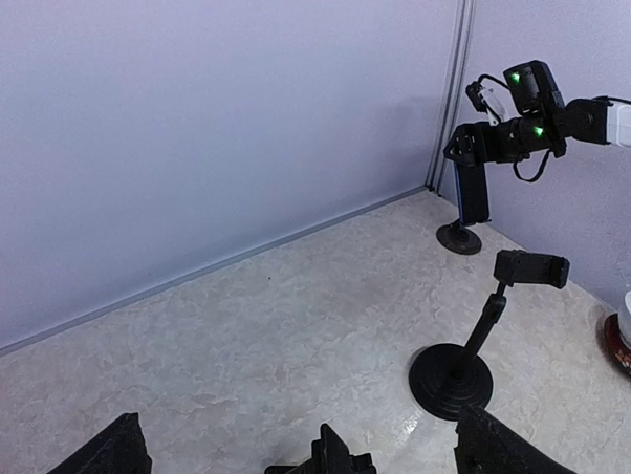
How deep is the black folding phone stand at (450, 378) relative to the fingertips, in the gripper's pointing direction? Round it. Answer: Estimated 9 in.
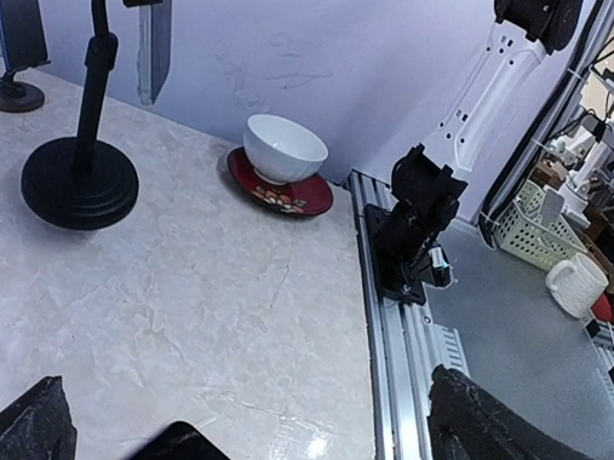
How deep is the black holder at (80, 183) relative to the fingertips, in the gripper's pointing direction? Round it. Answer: Estimated 10 in.
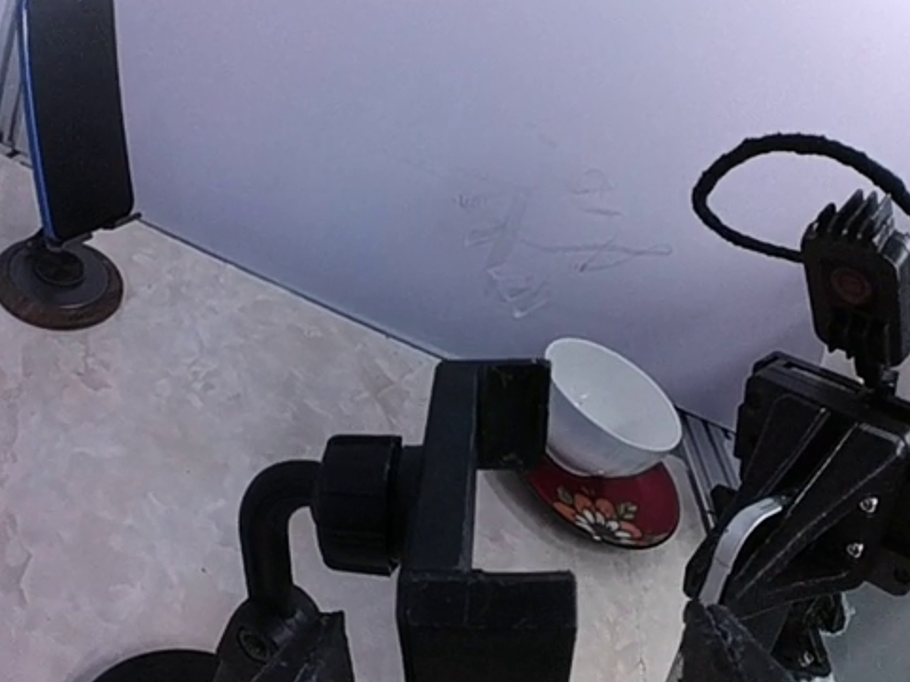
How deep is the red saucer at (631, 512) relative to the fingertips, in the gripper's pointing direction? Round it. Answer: Estimated 12 in.
